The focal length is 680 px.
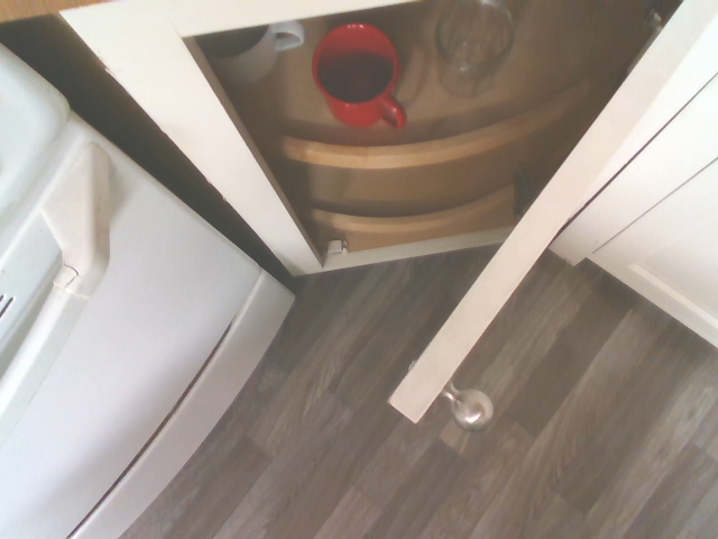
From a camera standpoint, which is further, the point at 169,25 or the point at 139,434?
the point at 139,434

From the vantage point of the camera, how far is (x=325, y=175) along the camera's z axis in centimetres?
105.6

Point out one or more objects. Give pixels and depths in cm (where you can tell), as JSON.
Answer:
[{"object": "red mug", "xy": [358, 73], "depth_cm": 76.4}, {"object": "knob", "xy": [469, 407]}]

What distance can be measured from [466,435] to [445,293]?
238mm

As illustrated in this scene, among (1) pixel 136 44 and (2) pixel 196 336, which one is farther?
(2) pixel 196 336

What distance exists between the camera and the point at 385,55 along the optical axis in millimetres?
730

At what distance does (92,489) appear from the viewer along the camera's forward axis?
2.492ft

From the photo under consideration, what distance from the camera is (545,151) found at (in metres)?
1.048

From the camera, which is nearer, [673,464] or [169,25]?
[169,25]

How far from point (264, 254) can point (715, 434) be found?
0.780 meters

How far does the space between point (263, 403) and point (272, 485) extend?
0.440 feet

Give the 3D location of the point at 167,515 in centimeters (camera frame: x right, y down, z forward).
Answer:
(-31.6, 40.4, 113.4)

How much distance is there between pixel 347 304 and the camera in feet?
3.855

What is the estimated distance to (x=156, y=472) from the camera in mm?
898

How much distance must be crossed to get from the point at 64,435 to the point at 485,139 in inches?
20.08

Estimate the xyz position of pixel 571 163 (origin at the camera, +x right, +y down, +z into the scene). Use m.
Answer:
(0.115, -0.059, 0.371)

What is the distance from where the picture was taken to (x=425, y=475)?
112.3cm

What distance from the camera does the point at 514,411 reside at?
1132 millimetres
